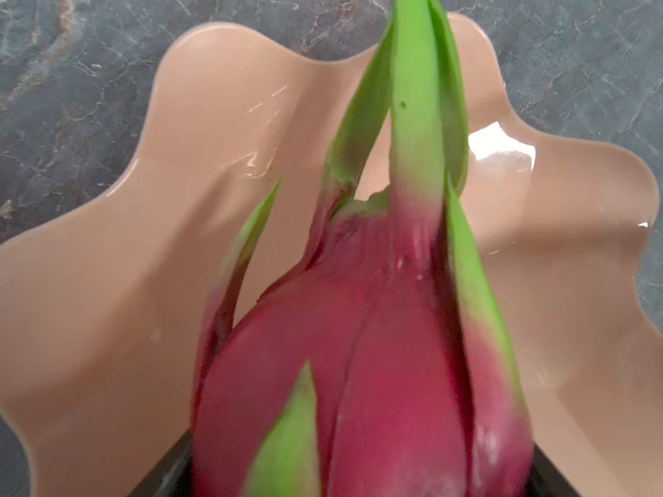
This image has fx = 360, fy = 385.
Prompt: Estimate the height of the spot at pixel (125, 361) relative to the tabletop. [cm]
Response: Roughly 3.9 cm

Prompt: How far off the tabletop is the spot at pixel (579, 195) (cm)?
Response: Roughly 5.4 cm

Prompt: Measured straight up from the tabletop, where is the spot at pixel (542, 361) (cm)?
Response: Roughly 2.6 cm

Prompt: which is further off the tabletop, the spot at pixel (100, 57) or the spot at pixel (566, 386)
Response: The spot at pixel (566, 386)

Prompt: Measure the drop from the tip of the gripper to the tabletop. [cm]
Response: Roughly 8.5 cm

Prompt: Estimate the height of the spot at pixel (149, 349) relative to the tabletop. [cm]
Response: Roughly 3.3 cm

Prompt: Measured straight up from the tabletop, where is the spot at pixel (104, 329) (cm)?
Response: Roughly 4.6 cm

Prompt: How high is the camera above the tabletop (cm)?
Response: Roughly 18.4 cm

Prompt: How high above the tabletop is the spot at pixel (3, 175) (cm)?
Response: Roughly 0.0 cm

